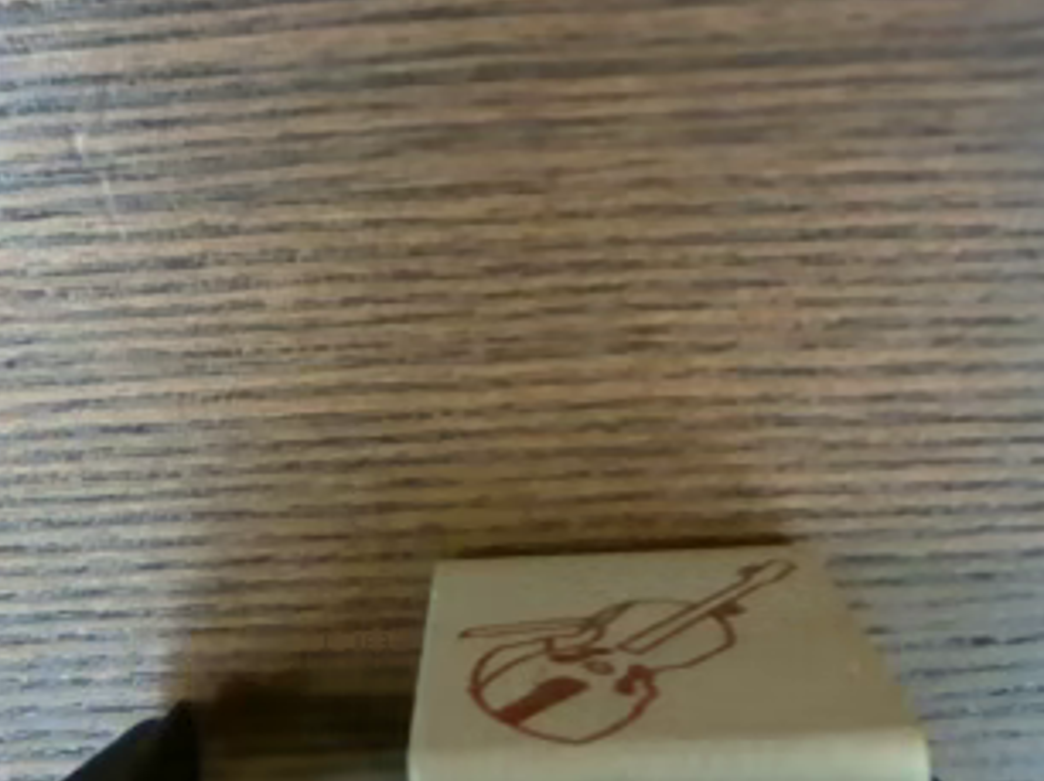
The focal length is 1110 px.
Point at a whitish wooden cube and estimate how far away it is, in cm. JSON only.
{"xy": [667, 734], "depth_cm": 7.0}
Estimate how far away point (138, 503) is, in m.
0.09
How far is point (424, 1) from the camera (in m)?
0.08
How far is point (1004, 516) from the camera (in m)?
0.09
